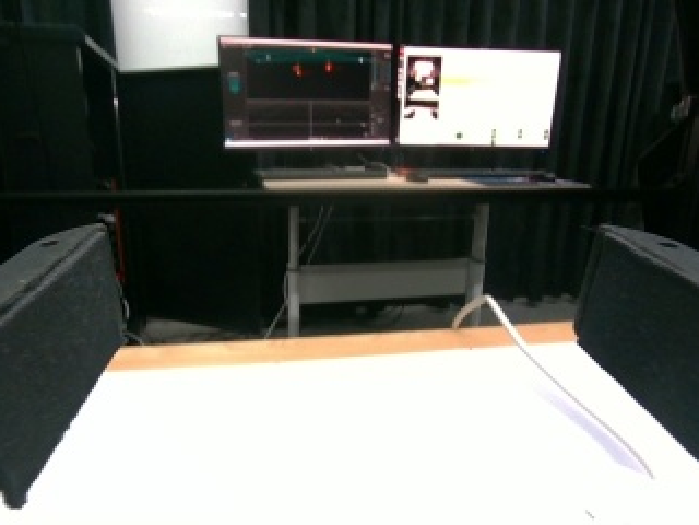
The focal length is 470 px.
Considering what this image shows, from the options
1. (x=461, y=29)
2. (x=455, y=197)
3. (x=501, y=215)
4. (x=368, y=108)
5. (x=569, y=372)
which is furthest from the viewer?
(x=501, y=215)

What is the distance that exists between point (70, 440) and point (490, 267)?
2.460 meters

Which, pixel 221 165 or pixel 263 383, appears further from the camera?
pixel 221 165

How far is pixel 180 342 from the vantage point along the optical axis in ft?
6.453

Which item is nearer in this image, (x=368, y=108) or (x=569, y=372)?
(x=569, y=372)

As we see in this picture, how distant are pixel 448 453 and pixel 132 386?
26.4cm

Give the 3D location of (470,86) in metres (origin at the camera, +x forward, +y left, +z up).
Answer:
(1.816, -0.452, 0.662)

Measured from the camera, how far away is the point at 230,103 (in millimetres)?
1596

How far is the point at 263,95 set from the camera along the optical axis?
5.311ft

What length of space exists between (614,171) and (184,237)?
222.6 cm

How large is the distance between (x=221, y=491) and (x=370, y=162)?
5.459 ft

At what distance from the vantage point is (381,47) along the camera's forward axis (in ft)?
5.582

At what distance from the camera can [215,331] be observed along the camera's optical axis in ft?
6.940

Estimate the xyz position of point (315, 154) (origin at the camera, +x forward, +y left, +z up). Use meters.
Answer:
(1.791, 0.132, 0.411)

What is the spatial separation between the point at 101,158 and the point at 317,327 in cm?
115.7

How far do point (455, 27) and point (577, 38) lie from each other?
0.647m

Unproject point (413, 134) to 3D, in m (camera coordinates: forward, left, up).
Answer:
(1.808, -0.239, 0.482)

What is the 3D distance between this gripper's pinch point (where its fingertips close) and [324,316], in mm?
2133

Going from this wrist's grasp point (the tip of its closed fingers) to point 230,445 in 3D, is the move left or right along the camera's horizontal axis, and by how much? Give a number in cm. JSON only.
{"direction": "left", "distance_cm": 8.4}

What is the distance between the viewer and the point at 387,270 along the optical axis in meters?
2.006

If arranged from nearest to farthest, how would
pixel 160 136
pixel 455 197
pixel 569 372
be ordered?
1. pixel 569 372
2. pixel 455 197
3. pixel 160 136

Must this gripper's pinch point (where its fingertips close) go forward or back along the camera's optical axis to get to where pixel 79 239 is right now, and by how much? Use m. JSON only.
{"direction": "back", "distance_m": 0.034}

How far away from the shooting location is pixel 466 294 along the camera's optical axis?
6.824ft

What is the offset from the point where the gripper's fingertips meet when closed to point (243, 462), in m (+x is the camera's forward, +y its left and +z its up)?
(0.195, 0.071, -0.126)

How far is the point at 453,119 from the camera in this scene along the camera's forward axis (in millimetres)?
1822

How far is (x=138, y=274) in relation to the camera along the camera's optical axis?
80.82 inches

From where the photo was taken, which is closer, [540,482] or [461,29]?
[540,482]
